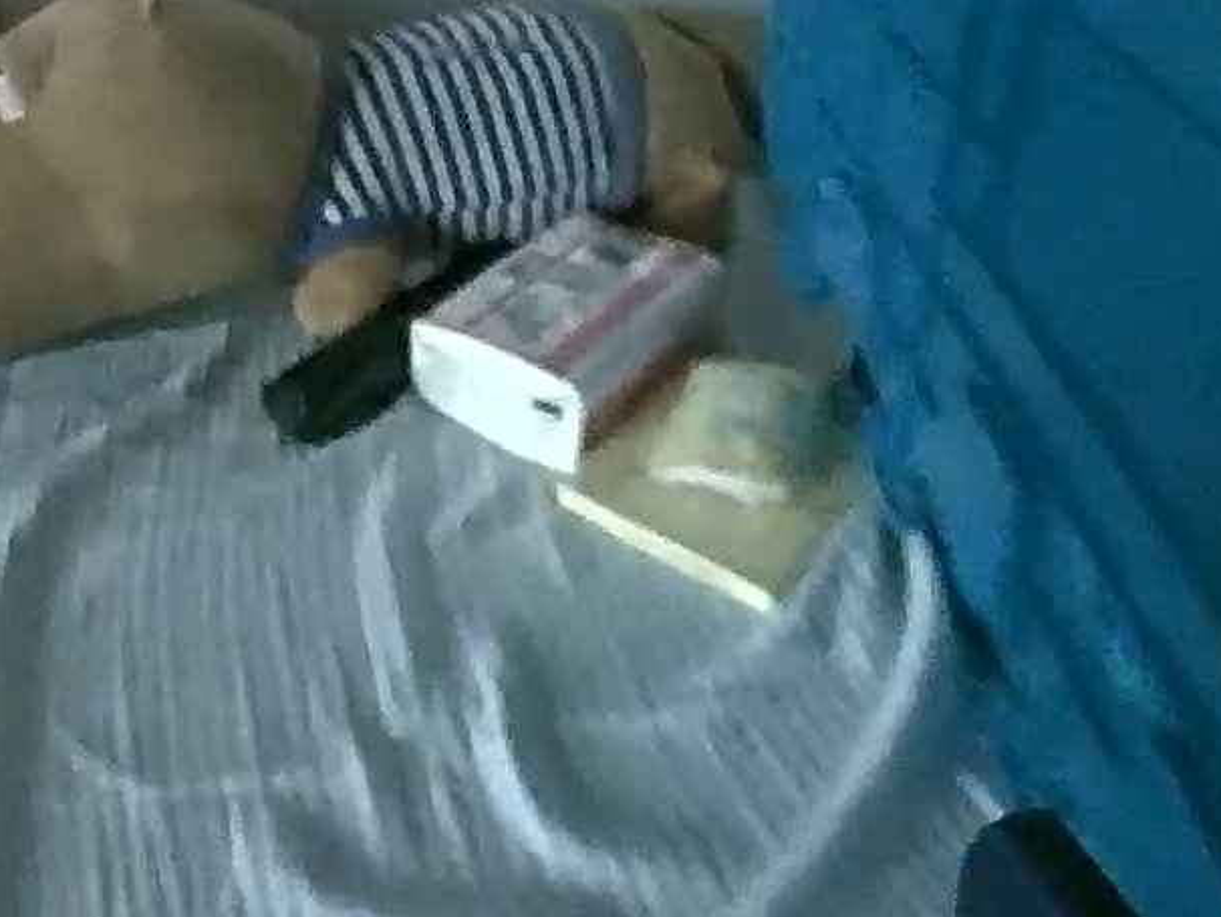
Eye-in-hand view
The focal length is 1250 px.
To place the white box near column 547, row 347 at the brown plush toy, would a person move it down or up in the picture?

up

Which way does the brown plush toy need to move, left or right, to be horizontally centred in the photo?

right

Is the grey-white striped cloth near column 478, row 119 too wide to go between the gripper's fingers at their full opening of 30 centimeters?

no

Looking at the picture, would you say the brown plush toy is left or right of the grey-white striped cloth near column 478, row 119?

left

Is the white box near column 547, row 347 down or up from the grey-white striped cloth near column 478, row 119, going by the image?

down

Seen from the wrist camera, is moving the brown plush toy toward the white box near column 547, row 347 a move to the right or to the left?

right

